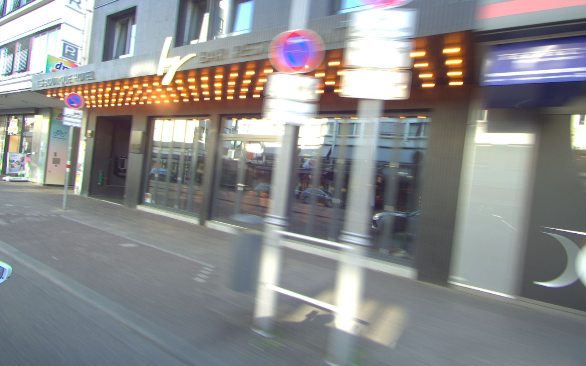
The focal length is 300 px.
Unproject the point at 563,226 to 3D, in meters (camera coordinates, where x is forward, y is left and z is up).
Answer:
(4.46, -3.99, -0.50)

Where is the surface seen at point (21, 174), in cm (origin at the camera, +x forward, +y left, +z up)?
(1423, 1291, 79)

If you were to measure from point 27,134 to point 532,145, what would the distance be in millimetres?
19730

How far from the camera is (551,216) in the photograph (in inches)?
178

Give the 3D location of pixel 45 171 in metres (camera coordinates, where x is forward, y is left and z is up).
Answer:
(13.80, 11.41, 0.87)

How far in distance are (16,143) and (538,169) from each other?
24323mm

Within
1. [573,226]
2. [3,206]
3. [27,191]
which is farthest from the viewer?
[27,191]

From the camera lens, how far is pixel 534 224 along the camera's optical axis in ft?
15.3

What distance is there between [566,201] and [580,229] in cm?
42

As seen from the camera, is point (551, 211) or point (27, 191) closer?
point (551, 211)

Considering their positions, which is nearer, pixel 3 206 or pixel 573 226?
pixel 573 226

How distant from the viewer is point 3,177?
15925 millimetres

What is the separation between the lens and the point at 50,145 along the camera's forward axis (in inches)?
525

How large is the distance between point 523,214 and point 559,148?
1052 millimetres

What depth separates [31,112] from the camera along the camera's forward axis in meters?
14.3

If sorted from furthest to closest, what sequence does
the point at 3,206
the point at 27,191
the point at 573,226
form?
the point at 27,191, the point at 3,206, the point at 573,226

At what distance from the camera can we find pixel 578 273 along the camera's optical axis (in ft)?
14.4

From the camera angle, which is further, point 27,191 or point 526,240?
point 27,191

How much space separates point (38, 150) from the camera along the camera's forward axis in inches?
543

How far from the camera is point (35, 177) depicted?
13843mm

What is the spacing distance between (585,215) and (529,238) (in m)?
0.75

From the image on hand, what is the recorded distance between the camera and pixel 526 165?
15.5 ft

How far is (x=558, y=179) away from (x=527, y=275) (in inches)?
57.9
